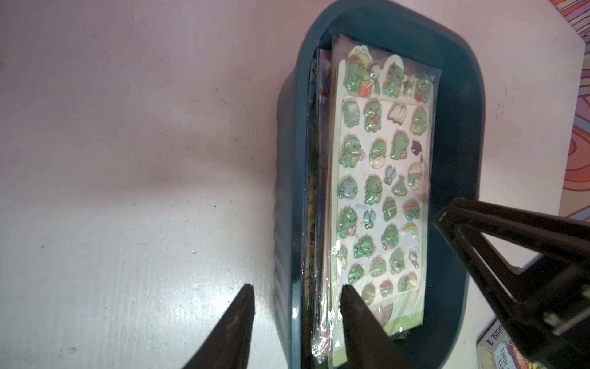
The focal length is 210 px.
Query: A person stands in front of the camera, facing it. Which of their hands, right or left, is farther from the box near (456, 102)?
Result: right
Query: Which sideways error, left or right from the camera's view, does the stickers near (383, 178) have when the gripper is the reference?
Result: right
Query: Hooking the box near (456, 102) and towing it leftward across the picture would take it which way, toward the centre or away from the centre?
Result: toward the centre
